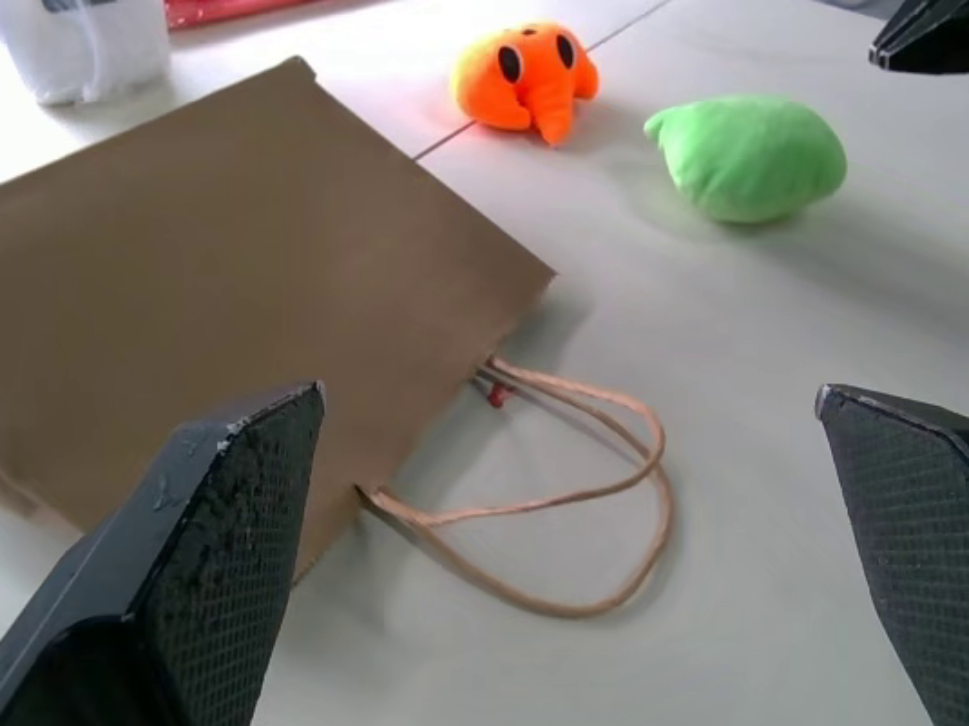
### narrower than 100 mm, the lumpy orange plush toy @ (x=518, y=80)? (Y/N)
Y

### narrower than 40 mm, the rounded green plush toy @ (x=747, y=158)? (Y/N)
N

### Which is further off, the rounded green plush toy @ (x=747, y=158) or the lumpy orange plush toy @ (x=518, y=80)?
lumpy orange plush toy

